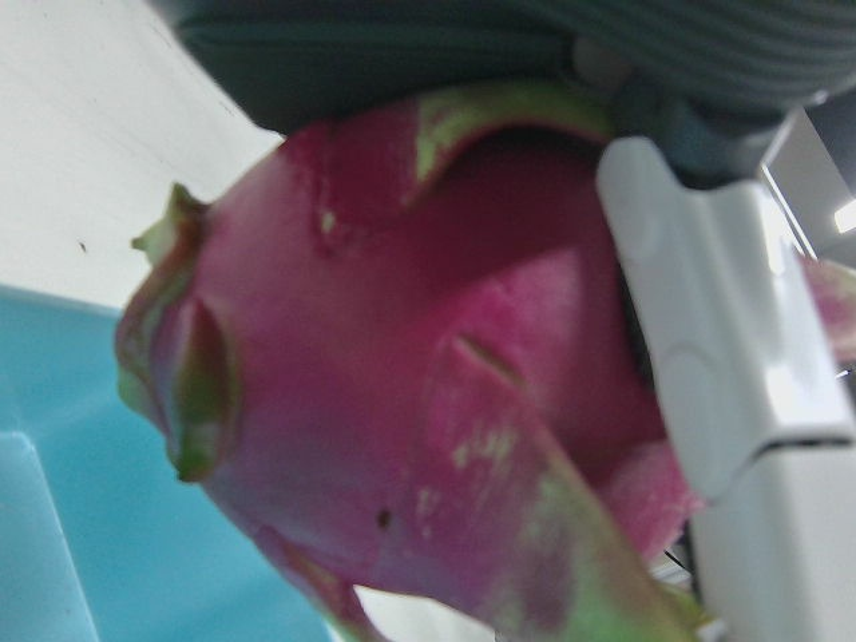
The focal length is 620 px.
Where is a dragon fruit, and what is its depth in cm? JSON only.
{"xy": [372, 344], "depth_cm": 8.5}
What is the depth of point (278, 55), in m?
0.082
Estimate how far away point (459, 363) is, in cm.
8.2
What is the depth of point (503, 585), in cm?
8.7
